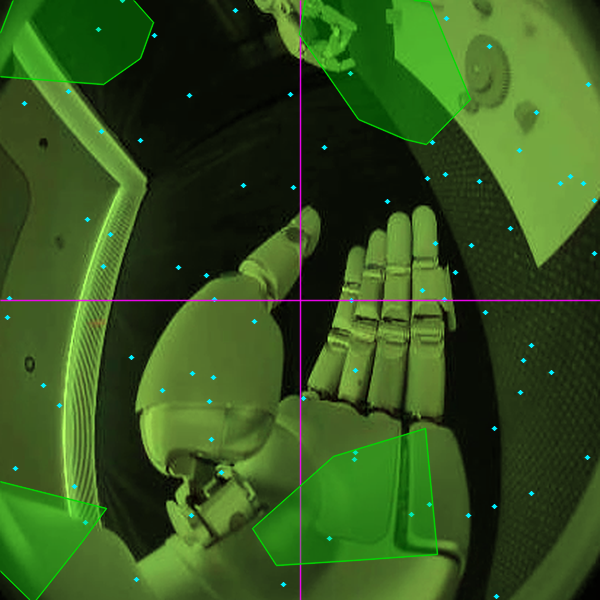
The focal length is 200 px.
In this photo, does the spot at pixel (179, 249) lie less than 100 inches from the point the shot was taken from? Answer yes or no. yes
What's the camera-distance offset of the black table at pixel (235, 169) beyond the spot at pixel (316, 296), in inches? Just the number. 15.5
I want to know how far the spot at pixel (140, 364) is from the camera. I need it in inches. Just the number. 37.6
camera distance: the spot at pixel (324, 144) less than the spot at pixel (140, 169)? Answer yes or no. yes
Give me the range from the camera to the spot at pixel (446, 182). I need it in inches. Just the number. 9.0
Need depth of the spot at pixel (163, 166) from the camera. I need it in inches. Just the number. 61.7
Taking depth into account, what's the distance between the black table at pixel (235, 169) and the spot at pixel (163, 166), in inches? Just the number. 47.2
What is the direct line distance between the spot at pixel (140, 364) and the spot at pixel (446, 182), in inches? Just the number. 57.9
